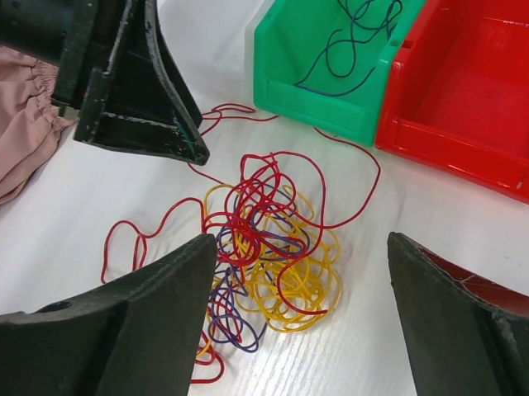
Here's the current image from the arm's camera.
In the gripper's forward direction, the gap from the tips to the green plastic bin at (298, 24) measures 9.5 inches.
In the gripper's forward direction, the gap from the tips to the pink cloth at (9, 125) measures 9.5 inches.
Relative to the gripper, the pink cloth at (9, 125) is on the left.
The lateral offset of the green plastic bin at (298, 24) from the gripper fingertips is 0.1 inches to the left.
